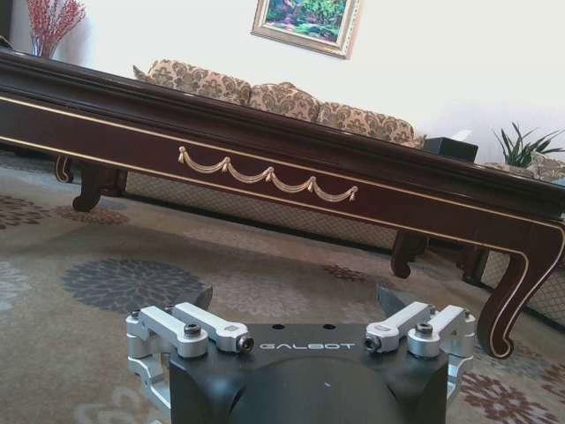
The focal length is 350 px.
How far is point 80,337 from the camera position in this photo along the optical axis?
64.4 cm

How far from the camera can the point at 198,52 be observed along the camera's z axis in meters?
2.74

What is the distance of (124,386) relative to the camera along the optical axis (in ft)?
1.79

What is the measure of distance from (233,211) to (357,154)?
4.106ft

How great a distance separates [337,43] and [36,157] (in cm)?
249.5

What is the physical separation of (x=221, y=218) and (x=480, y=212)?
1438mm

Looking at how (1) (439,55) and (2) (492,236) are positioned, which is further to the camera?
(1) (439,55)

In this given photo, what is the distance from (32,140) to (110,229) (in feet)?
1.96

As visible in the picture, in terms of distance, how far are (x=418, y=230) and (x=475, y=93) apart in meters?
2.61

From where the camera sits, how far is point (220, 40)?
8.960 feet

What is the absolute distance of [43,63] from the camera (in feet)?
2.48

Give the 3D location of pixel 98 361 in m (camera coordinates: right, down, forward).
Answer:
(-0.309, 0.254, 0.589)

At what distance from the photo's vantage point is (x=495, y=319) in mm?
971

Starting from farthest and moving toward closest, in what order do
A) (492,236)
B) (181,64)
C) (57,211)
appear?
(181,64)
(57,211)
(492,236)

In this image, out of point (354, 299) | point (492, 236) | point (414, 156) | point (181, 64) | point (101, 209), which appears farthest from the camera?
point (181, 64)

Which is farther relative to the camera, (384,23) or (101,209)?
(384,23)

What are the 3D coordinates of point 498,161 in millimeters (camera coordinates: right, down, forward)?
(1910, -459, 2973)

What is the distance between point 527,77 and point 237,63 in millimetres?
2448

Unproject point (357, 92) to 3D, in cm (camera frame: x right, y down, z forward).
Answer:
(65.3, -100.8, 285.2)

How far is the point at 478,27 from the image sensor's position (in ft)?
9.29

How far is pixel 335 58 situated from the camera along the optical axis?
2802mm

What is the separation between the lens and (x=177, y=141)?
832mm

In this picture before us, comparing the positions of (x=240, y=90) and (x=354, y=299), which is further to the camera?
(x=240, y=90)
